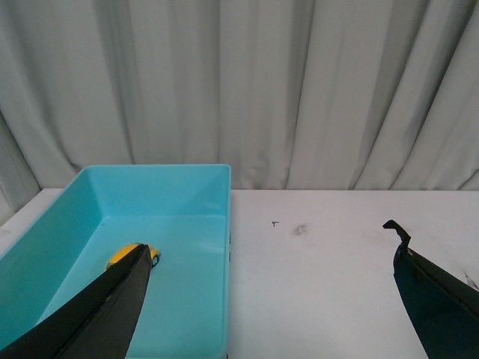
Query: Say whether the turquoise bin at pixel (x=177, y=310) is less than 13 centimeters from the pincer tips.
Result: no
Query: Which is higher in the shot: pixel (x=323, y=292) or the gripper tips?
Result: the gripper tips
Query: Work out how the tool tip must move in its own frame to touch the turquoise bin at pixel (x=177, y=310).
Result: left: 8.6 centimeters / down: 25.3 centimeters / forward: 16.4 centimeters
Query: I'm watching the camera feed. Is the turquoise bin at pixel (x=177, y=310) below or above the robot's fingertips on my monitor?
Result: below
